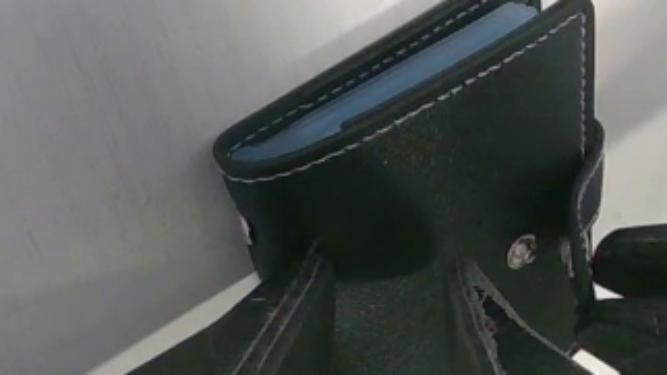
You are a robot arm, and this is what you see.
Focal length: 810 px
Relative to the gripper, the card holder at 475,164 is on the right.
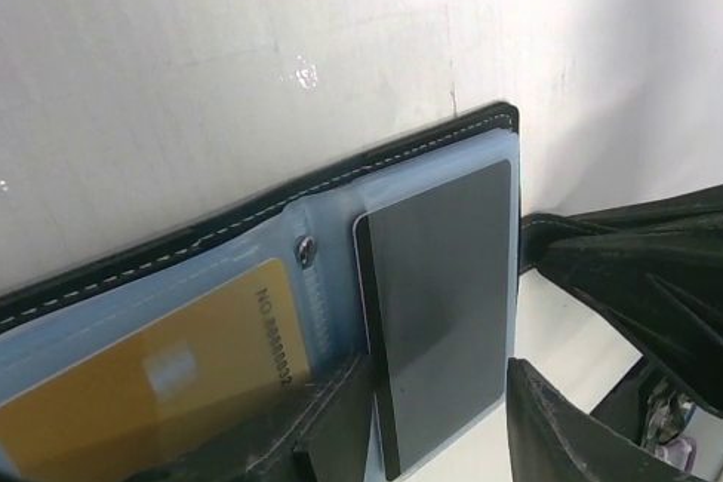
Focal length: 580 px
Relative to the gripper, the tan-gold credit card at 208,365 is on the left.
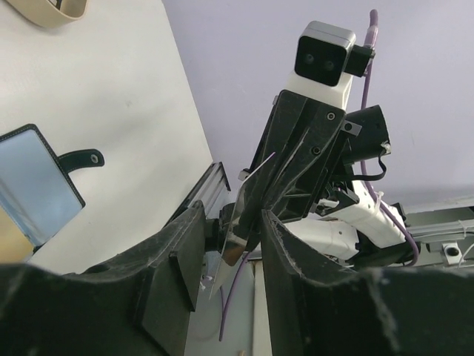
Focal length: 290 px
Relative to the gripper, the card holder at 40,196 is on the left.
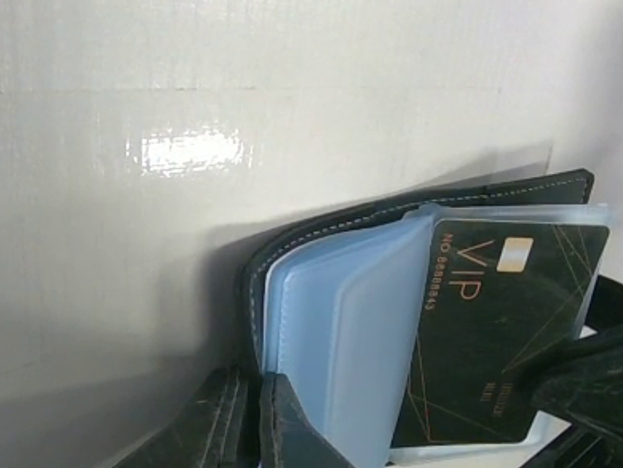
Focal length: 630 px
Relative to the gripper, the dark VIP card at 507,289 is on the right.
